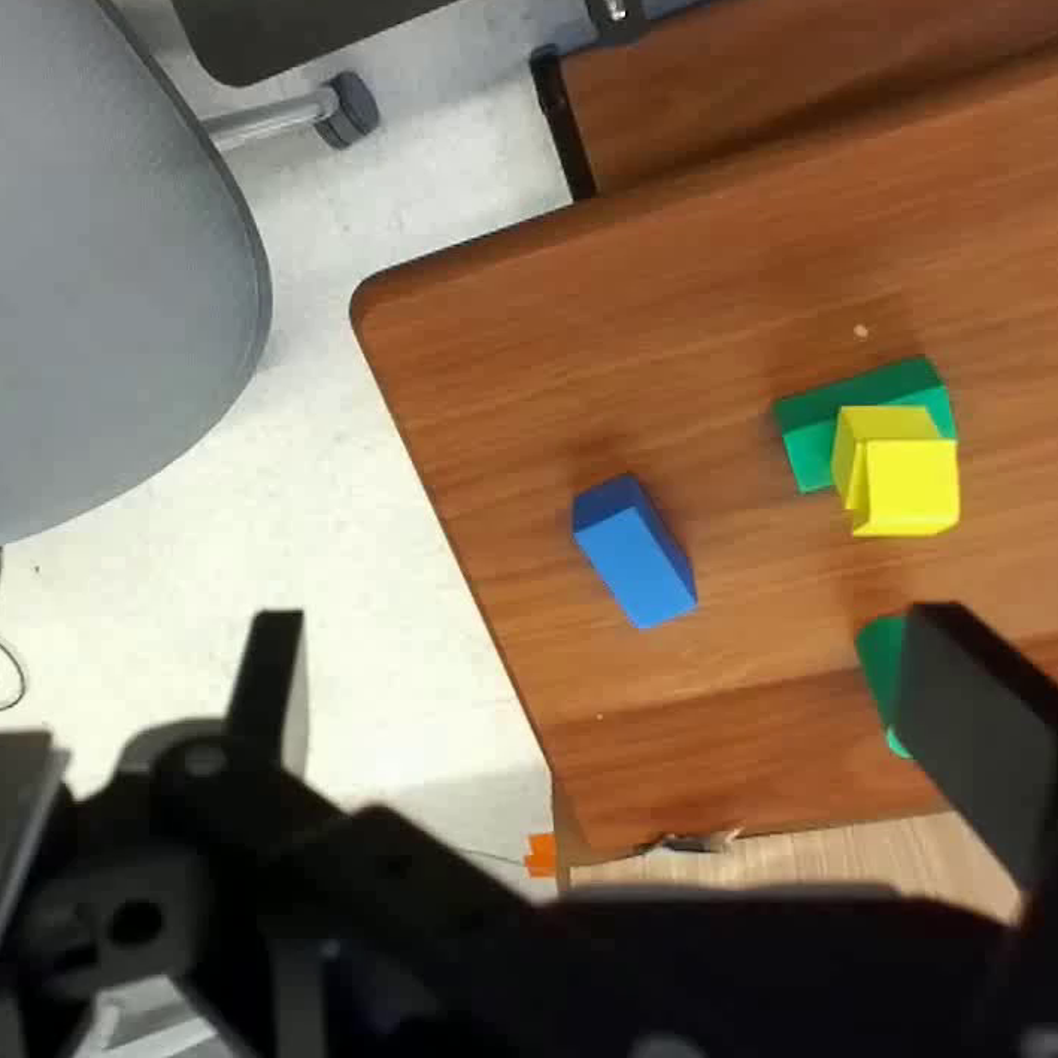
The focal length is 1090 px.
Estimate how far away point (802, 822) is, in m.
0.584
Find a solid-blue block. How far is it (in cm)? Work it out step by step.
Position in the image: (633, 552)
Endpoints: (592, 488), (674, 617)
Size in the image = √((674 − 592)² + (617 − 488)²) = 153 px
Real size ≈ 6.6 cm
Depth = focal length × real size / size in the image = 1090 × 6.6 / 153 = 47.0 cm
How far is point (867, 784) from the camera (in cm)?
56.1
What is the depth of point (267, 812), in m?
0.104
